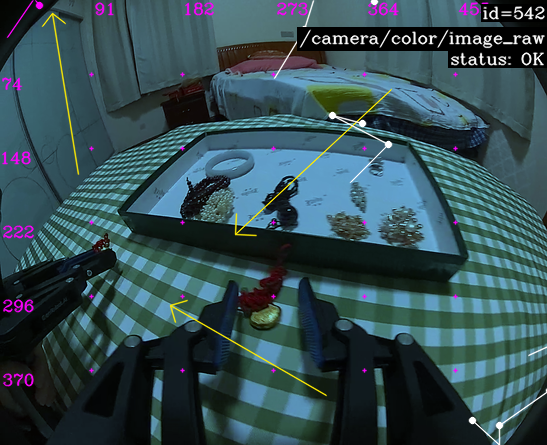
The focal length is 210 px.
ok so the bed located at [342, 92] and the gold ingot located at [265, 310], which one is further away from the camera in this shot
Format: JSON {"answer": "bed"}
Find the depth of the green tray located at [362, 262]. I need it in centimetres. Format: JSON {"answer_cm": 13.7}
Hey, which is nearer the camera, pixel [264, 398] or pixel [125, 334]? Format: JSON {"answer": "pixel [264, 398]"}
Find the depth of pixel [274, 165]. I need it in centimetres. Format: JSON {"answer_cm": 27.1}
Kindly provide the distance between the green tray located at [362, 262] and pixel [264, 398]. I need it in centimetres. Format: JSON {"answer_cm": 11.2}
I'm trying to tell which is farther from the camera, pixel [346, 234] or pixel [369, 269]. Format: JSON {"answer": "pixel [346, 234]"}
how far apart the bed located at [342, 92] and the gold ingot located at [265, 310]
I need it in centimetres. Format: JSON {"answer_cm": 57.2}
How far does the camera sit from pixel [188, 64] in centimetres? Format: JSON {"answer_cm": 159.7}
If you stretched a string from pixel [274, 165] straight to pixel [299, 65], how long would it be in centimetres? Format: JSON {"answer_cm": 207.7}
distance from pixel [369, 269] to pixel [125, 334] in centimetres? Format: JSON {"answer_cm": 20.0}
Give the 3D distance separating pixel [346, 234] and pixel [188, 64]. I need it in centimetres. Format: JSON {"answer_cm": 250.4}
